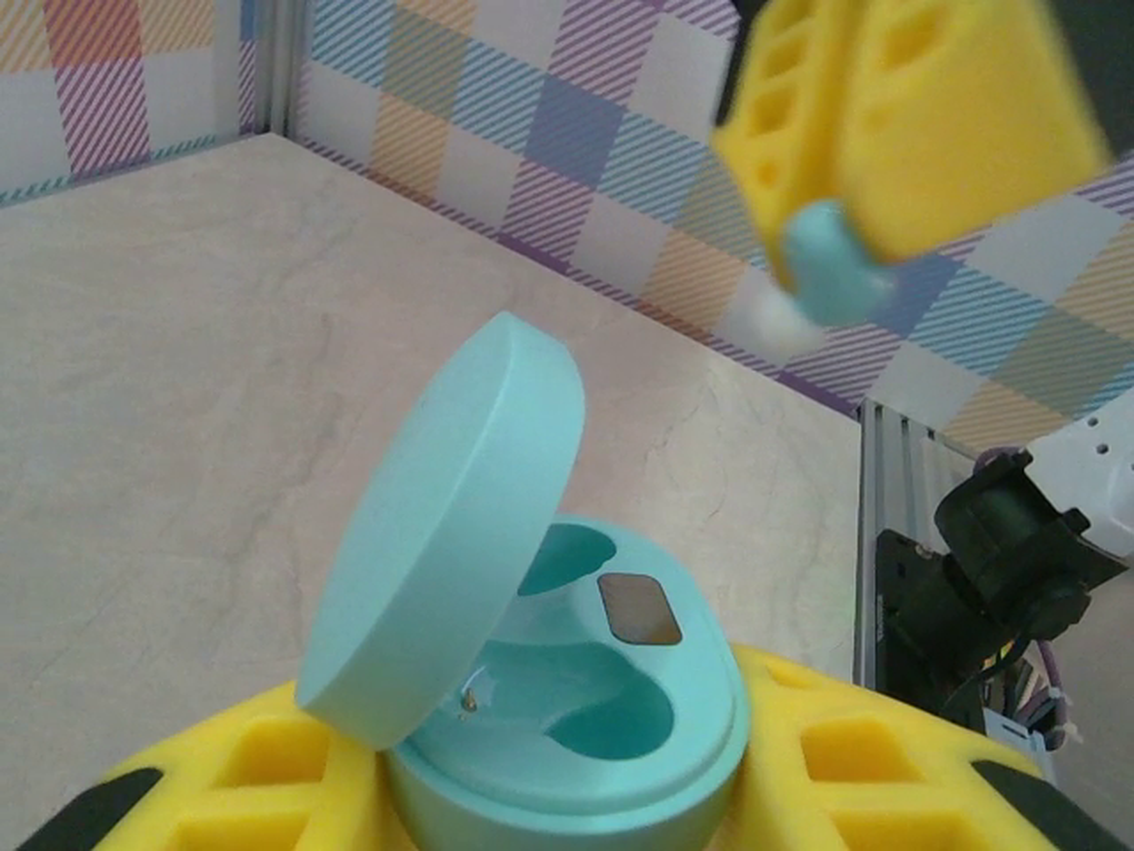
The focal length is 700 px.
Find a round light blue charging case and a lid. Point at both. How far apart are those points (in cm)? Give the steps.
Round light blue charging case: pixel (534, 663), depth ~ 7.4 cm
Lid: pixel (454, 513), depth ~ 5.0 cm
Gap in the image plane ~ 2.0 cm
Depth gap = 7.4 - 5.0 = 2.4 cm
Total distance = sqrt(gap in the image plane**2 + depth gap**2) = sqrt(2.0**2 + 2.4**2) = 3.1 cm
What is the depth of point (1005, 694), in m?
0.481
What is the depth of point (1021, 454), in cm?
39.9
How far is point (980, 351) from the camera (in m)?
0.675
